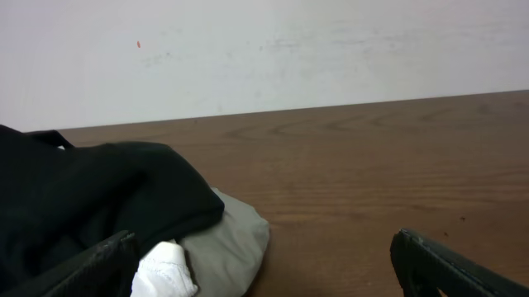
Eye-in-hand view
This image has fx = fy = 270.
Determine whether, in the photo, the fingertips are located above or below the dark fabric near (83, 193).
The fingertips appear below the dark fabric near (83, 193) in the photo.
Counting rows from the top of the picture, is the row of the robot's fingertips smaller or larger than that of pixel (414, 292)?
The row number is smaller for the robot's fingertips.
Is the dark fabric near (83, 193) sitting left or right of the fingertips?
Left, no doubt.
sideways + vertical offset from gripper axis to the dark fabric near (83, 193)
Go 12.2cm to the left and 3.3cm down.
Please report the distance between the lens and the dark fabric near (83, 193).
17.8cm from the camera.
